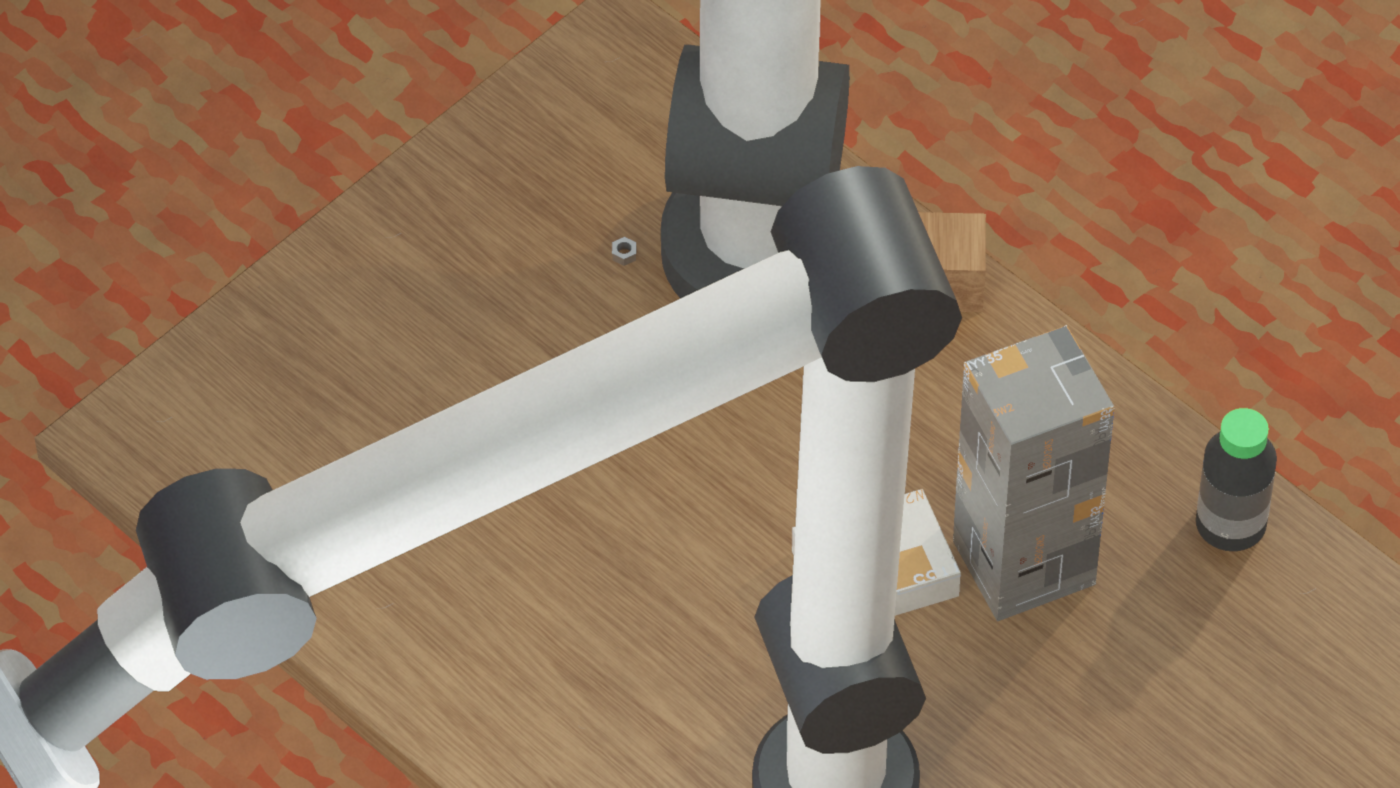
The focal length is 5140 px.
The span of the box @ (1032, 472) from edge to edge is 0.10m.
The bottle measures 0.05m across.
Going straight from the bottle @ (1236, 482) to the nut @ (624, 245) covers 0.47m.
